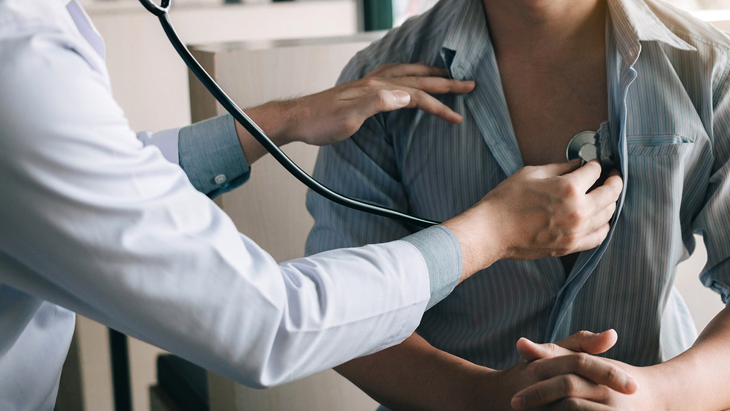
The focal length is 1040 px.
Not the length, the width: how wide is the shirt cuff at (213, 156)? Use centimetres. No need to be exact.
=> 7
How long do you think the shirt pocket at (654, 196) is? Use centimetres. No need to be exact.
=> 13
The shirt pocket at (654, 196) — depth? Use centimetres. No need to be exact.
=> 102
